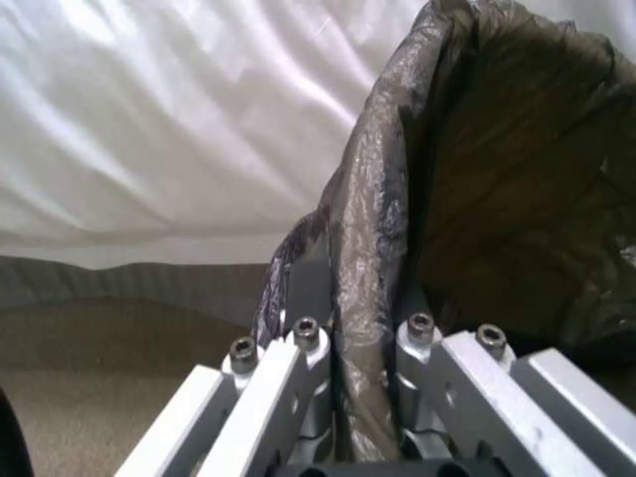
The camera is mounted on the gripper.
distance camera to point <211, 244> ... 33.8 centimetres.
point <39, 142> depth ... 27.2 centimetres.
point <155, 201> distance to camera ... 30.0 centimetres.
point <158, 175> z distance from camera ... 28.8 centimetres.
